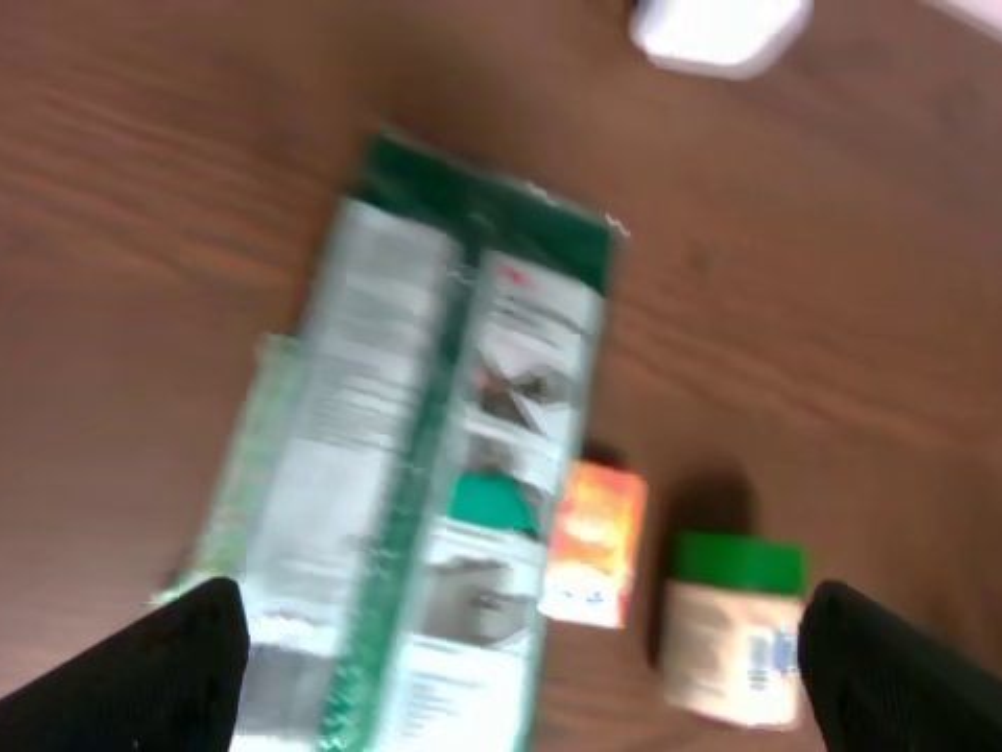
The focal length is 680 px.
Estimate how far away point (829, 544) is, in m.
0.414
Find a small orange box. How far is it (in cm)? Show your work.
Pixel: (595, 548)
Endpoints: (581, 621), (608, 469)
Span in pixels = √((608 - 581)² + (621 - 469)²) = 154 px
True span ≈ 7.3 cm
Depth = focal length · true span / span in pixels = 680 · 7.3 / 154 = 32.2 cm
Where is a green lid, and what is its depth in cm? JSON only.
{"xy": [742, 562], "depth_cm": 31.9}
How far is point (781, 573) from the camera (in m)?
0.319
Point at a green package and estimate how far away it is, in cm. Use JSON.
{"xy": [449, 418], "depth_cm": 30.1}
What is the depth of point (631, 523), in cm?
33.9
